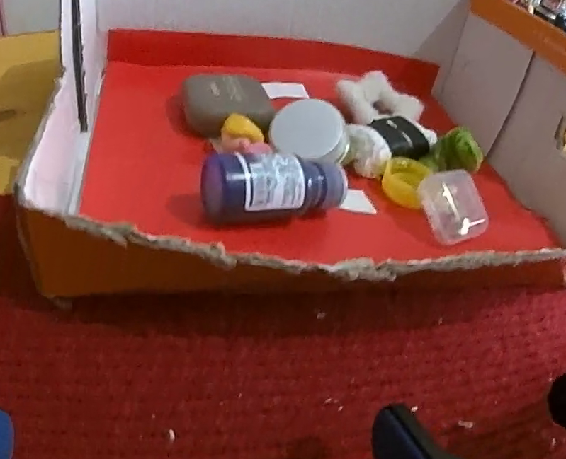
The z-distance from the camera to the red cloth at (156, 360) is 5.1 inches.
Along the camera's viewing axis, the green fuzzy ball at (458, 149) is 8.8 inches out.
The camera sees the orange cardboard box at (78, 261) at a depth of 4.5 inches.
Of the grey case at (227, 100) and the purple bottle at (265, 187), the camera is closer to the purple bottle.
